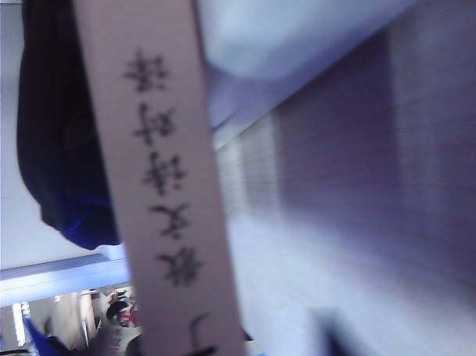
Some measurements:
<question>Based on the hand-eye camera, up or down to aim at the book seen at [157, 147]? Answer in a sentence.</question>
<answer>I'd say up.</answer>
<question>left shift needed to align gripper with the backpack seen at [55, 147]?</question>
<answer>yes</answer>
<question>Along the gripper's pointing direction, how far is the fingertip plane from the backpack seen at [55, 147] in metres? Tell me briefly.</question>
<answer>0.200 meters.</answer>
<question>Tell me the sideways offset of the book seen at [157, 147] relative to the end effector. In metres, please. Tell me briefly.</question>
<answer>About 0.005 meters left, I think.</answer>
